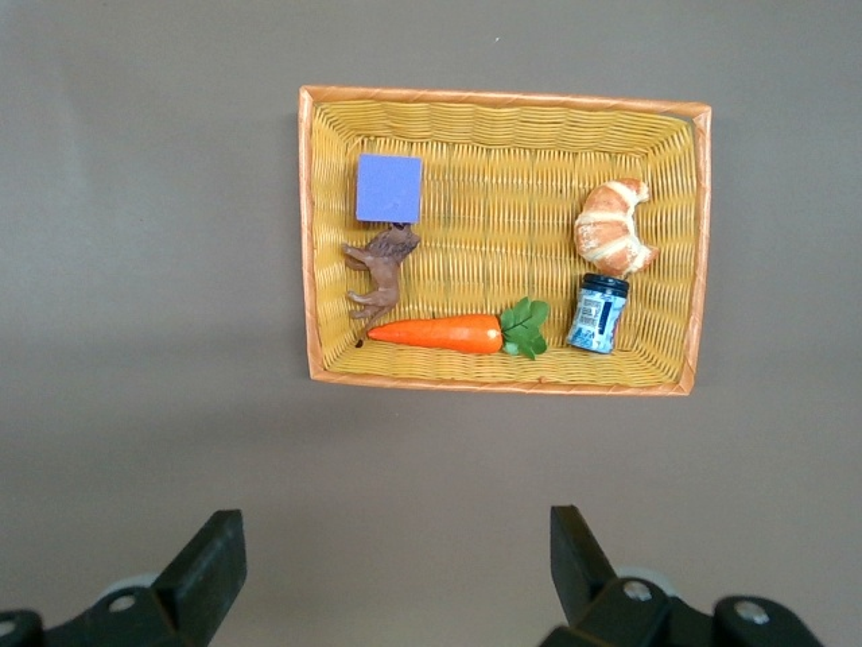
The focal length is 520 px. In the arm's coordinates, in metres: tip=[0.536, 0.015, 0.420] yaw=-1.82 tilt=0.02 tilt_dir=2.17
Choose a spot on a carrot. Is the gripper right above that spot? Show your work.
Carrot: pixel (513, 330)
Going straight down, the gripper lands at: (426, 332)
Gap right in the picture ≈ 0.092 m
Gap up in the picture ≈ 0.001 m
Picture right, in the arm's axes = (cos(yaw), sin(yaw)) = (cos(-1.82), sin(-1.82)) = (-0.247, -0.969)
Picture up, in the arm's axes = (-sin(yaw), cos(yaw)) = (0.969, -0.247)
Move = gap right * picture right + gap up * picture up = 0.092 * (-0.247, -0.969) + 0.001 * (0.969, -0.247) = (-0.022, -0.089) m
Target = tip + move = (0.536, 0.015) + (-0.022, -0.089) = (0.514, -0.074) m
Length of the move = sqrt((-0.022)^2 + (-0.089)^2) = 0.092 m
Lined up (within 0.02 m)? 0.092 >= 0.02, so no
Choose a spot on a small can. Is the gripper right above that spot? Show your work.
Small can: pixel (602, 295)
Going straight down, the gripper lands at: (426, 332)
Gap right in the picture ≈ 0.180 m
Gap up in the picture ≈ 0.038 m
Picture right, in the arm's axes = (cos(yaw), sin(yaw)) = (cos(-1.82), sin(-1.82)) = (-0.247, -0.969)
Picture up, in the arm's axes = (-sin(yaw), cos(yaw)) = (0.969, -0.247)
Move = gap right * picture right + gap up * picture up = 0.180 * (-0.247, -0.969) + 0.038 * (0.969, -0.247) = (-0.008, -0.184) m
Target = tip + move = (0.536, 0.015) + (-0.008, -0.184) = (0.528, -0.169) m
Length of the move = sqrt((-0.008)^2 + (-0.184)^2) = 0.184 m
Lined up (within 0.02 m)? 0.184 >= 0.02, so no
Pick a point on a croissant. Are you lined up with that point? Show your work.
Croissant: pixel (609, 243)
Going straight down, the gripper lands at: (426, 332)
Gap right in the picture ≈ 0.185 m
Gap up in the picture ≈ 0.091 m
Picture right, in the arm's axes = (cos(yaw), sin(yaw)) = (cos(-1.82), sin(-1.82)) = (-0.247, -0.969)
Picture up, in the arm's axes = (-sin(yaw), cos(yaw)) = (0.969, -0.247)
Move = gap right * picture right + gap up * picture up = 0.185 * (-0.247, -0.969) + 0.091 * (0.969, -0.247) = (0.042, -0.202) m
Target = tip + move = (0.536, 0.015) + (0.042, -0.202) = (0.578, -0.187) m
Length of the move = sqrt(0.042^2 + (-0.202)^2) = 0.206 m
Lined up (within 0.02 m)? 0.206 >= 0.02, so no
